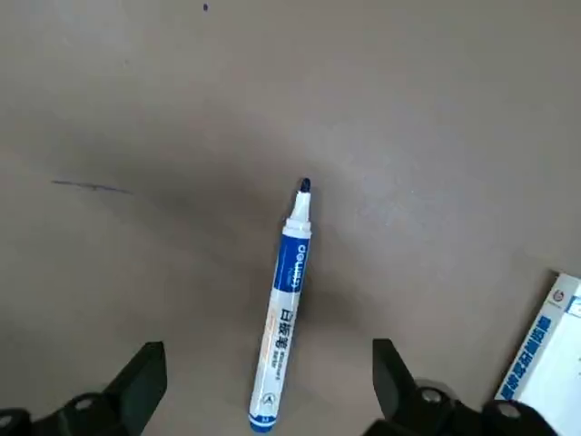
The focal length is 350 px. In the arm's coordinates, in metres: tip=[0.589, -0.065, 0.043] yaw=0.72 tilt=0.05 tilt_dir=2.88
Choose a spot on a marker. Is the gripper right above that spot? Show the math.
Marker: pixel (282, 331)
Where the gripper would land: (276, 321)
Offset right in the image ≈ 0.004 m
Offset up in the image ≈ -0.005 m
Image right, in the arm's axes = (cos(yaw), sin(yaw)) = (cos(0.72), sin(0.72)) = (0.752, 0.659)
Image up, in the arm's axes = (-sin(yaw), cos(yaw)) = (-0.659, 0.752)
Move = offset right · image right + offset up · image up = 0.004 · (0.752, 0.659) + (-0.005) · (-0.659, 0.752) = (0.006, -0.001) m
Goal = tip + move = (0.589, -0.065) + (0.006, -0.001) = (0.595, -0.066) m
Distance to move = √(0.006² + (-0.001)²) = 0.006 m
Lined up (within 0.02 m)? 0.006 < 0.02, so yes
